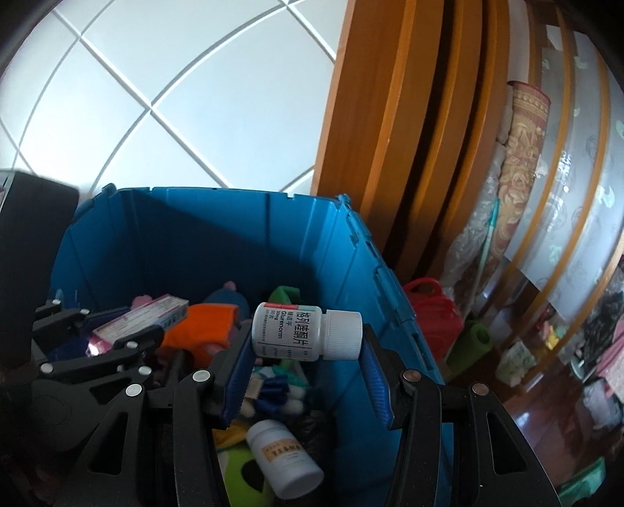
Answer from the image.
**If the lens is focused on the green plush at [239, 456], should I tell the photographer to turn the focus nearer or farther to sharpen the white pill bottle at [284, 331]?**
Nearer.

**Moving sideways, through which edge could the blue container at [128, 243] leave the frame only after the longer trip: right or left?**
Right.

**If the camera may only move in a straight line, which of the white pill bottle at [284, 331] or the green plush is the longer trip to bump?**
The green plush.

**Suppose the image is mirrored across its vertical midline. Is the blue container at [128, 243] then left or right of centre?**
Right.

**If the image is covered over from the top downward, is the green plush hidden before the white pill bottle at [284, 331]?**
No.

